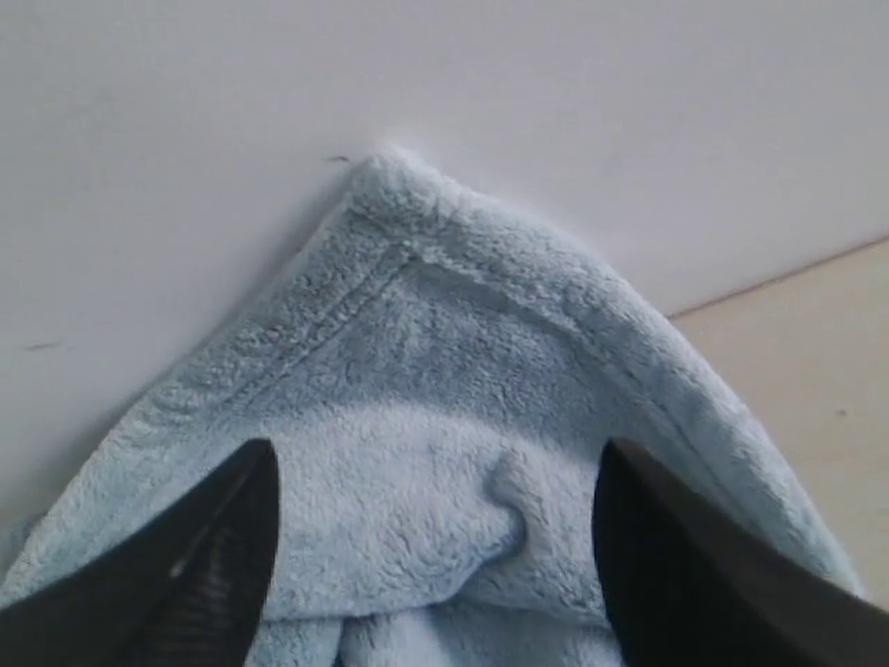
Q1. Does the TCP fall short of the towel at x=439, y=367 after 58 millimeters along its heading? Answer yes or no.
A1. yes

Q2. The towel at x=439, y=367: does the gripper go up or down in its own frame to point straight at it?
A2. down

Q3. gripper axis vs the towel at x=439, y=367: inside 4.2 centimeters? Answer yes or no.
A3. yes

